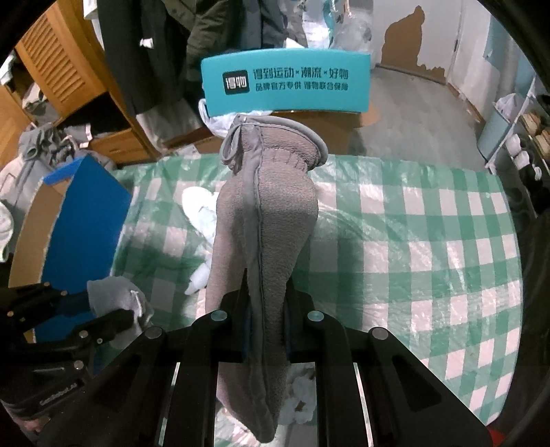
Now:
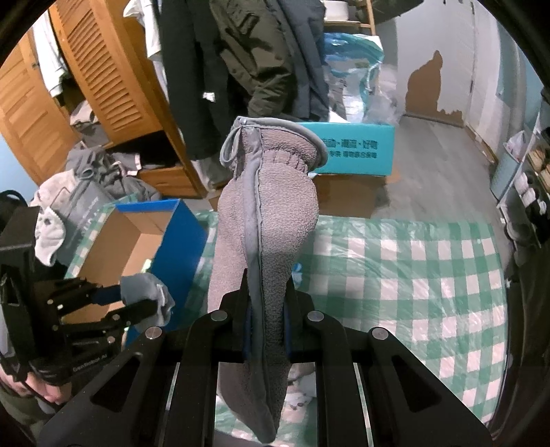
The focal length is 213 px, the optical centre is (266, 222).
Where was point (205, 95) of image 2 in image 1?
[142, 42]
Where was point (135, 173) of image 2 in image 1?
[86, 144]
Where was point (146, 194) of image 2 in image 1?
[98, 164]
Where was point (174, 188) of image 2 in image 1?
[126, 153]
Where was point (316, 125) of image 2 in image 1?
[268, 52]
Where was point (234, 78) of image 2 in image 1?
[174, 19]
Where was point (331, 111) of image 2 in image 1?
[288, 39]
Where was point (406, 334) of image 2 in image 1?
[403, 323]
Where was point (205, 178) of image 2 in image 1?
[153, 136]
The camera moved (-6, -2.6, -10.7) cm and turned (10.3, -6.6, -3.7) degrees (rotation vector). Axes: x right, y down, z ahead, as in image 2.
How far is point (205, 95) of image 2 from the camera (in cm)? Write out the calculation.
In image 1: (142, 42)
Lens distortion: too large to triangulate
Estimated depth: about 52.8 cm
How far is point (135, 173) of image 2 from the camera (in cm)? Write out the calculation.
In image 1: (86, 144)
Lens distortion: too large to triangulate
Estimated depth: about 96.7 cm
